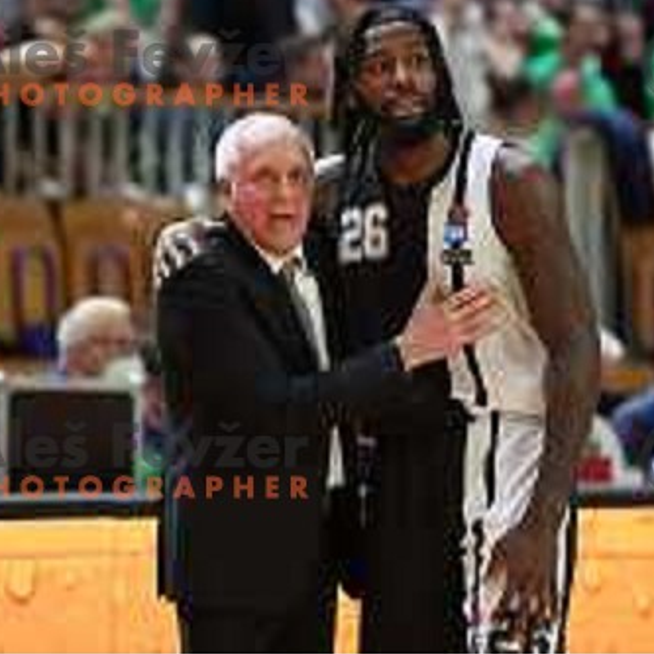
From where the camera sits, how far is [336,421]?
32.0 ft

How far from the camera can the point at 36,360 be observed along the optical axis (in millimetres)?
11870

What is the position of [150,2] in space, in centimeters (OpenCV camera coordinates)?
(-45, -83, 1356)

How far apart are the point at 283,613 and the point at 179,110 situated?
233cm

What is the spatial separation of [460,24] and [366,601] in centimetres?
480

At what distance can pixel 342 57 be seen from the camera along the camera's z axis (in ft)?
32.8

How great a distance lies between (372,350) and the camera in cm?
974

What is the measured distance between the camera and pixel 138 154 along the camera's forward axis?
12410mm

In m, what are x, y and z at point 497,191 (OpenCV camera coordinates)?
(0.31, -0.25, 9.68)

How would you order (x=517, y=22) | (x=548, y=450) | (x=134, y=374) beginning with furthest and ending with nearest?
(x=517, y=22)
(x=134, y=374)
(x=548, y=450)

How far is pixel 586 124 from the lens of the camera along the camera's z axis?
46.7 ft

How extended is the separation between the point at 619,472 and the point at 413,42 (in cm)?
220

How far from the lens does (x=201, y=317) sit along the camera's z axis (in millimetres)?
9843

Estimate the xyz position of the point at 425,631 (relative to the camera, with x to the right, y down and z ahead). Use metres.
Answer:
(0.18, 0.56, 9.75)

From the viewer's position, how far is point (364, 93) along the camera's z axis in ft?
32.3

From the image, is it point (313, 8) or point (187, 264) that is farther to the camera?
point (313, 8)

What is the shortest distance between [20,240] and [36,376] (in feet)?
3.82

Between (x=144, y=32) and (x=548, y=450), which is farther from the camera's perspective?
(x=144, y=32)

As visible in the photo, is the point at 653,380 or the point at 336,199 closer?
the point at 336,199

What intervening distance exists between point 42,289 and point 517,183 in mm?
2851

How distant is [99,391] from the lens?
1140cm

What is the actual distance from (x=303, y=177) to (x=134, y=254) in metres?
2.32

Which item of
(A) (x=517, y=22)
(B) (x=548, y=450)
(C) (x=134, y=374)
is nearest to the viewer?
(B) (x=548, y=450)
